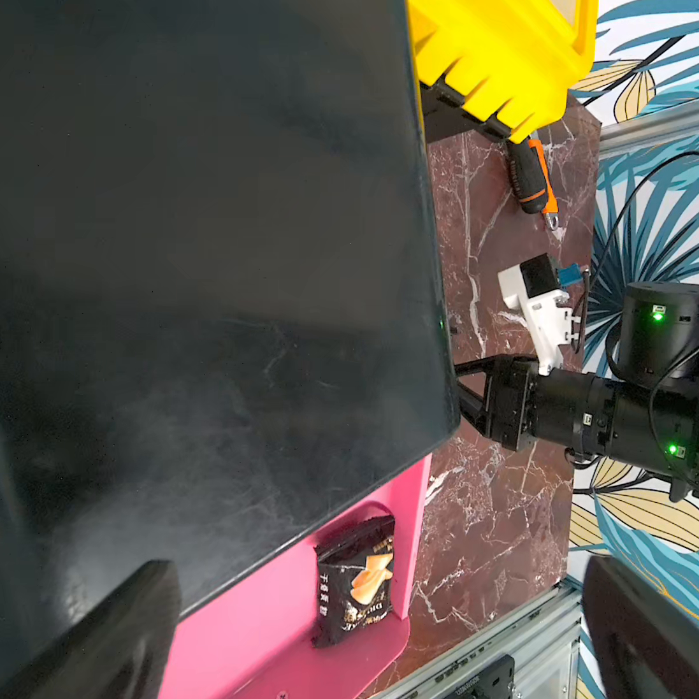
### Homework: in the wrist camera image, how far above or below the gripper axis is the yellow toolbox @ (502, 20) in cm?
I'd say 12.6 cm up.

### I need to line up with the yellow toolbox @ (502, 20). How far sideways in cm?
6.8 cm to the right, more or less.

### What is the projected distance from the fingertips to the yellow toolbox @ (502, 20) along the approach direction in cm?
About 22.1 cm along the axis.

